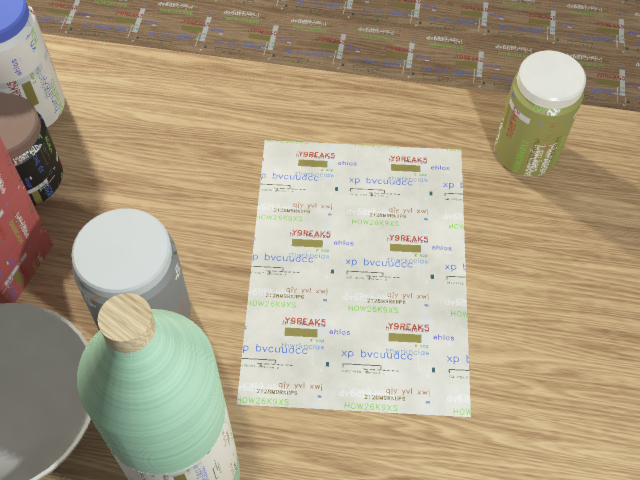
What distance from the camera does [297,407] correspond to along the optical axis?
798mm

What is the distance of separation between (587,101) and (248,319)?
1.302m

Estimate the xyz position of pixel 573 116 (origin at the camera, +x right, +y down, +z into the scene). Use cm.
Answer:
(24.4, -11.9, 85.5)

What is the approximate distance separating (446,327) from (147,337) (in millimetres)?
403

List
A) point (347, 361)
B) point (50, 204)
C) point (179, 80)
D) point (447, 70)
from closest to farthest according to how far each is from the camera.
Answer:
point (347, 361) < point (50, 204) < point (179, 80) < point (447, 70)

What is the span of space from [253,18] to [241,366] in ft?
4.466

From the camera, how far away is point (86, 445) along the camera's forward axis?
2.554 feet

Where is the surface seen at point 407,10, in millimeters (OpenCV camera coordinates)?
(201, -528, 2044)

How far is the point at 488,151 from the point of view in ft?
3.106

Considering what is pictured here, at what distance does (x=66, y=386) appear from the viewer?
2.610 ft

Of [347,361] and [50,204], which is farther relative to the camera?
[50,204]

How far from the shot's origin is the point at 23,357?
80.9cm

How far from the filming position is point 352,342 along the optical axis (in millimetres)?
831

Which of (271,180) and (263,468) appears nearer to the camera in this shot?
(263,468)

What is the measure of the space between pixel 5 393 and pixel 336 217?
355 mm

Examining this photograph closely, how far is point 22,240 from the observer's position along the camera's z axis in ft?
2.694

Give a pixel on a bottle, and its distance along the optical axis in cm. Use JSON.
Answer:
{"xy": [156, 394], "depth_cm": 52.9}

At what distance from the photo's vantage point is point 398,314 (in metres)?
0.847
